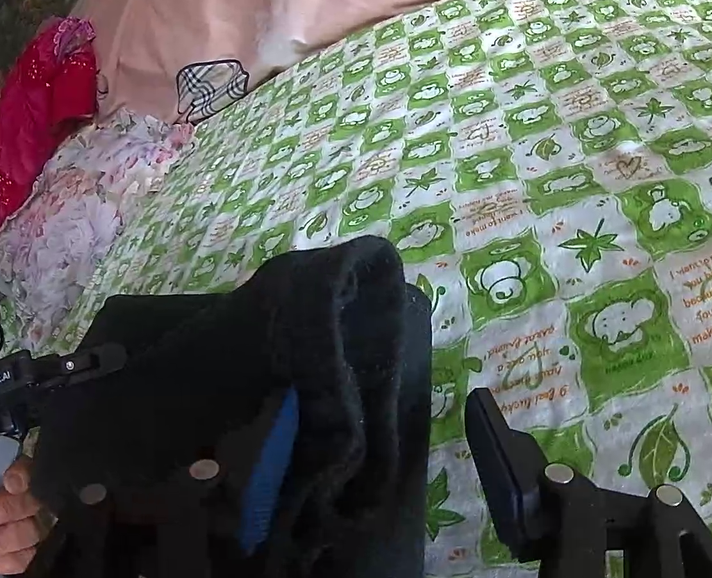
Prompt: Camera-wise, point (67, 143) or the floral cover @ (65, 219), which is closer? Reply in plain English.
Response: The floral cover @ (65, 219), I think.

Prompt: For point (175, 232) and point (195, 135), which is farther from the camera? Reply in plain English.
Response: Point (195, 135), by depth.

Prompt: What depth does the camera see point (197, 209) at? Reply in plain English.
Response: That's 40.5 centimeters.

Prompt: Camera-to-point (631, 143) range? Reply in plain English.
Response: About 16.7 centimeters from the camera.

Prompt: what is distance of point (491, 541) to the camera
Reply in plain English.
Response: The depth is 9.9 centimeters.

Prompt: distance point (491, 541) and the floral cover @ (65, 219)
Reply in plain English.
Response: About 66.9 centimeters apart.

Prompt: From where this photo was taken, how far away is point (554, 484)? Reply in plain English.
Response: It's 6.6 centimeters away.

